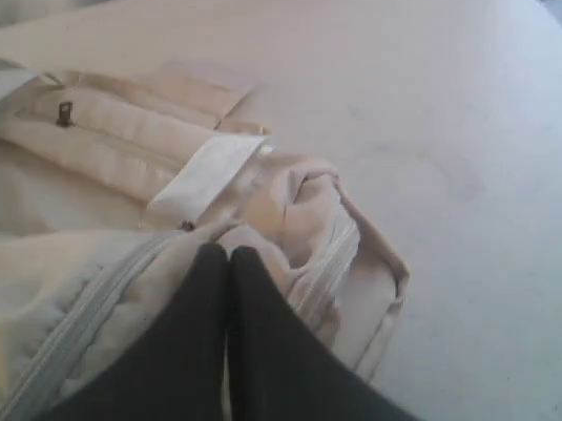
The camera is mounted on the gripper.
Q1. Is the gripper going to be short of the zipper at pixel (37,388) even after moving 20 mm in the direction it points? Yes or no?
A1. yes

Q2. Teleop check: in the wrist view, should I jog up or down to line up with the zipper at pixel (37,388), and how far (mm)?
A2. down 72

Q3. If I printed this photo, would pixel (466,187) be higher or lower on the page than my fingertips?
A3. higher

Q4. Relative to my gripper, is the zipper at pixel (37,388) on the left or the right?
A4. left

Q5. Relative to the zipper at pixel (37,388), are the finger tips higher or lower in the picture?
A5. higher

